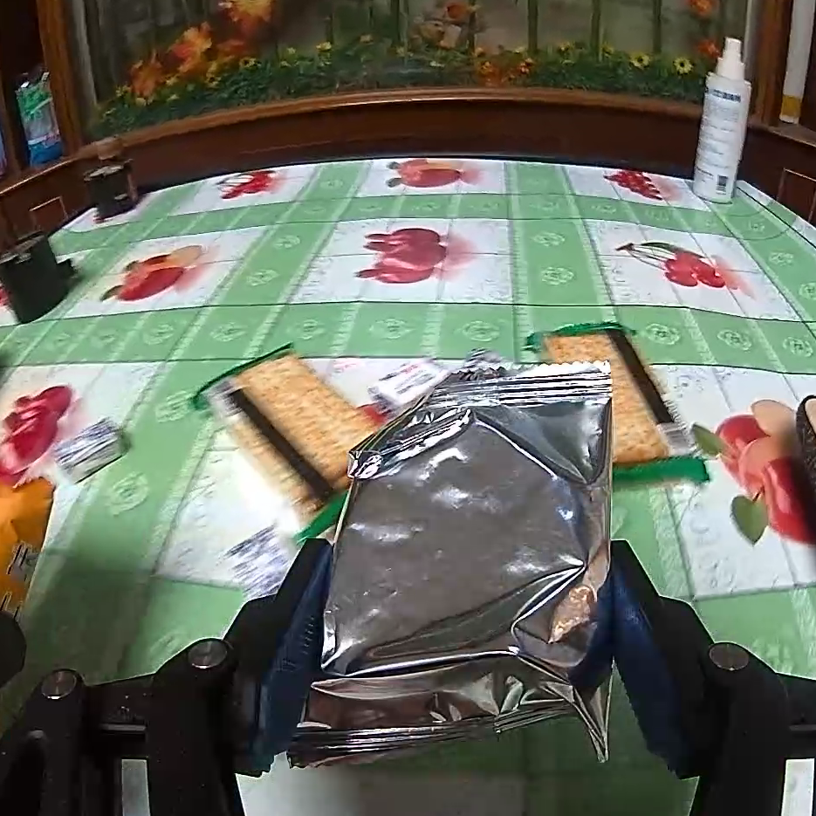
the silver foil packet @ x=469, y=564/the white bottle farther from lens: white bottle
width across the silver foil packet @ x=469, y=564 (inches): 2.2
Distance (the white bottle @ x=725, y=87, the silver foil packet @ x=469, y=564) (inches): 20.3
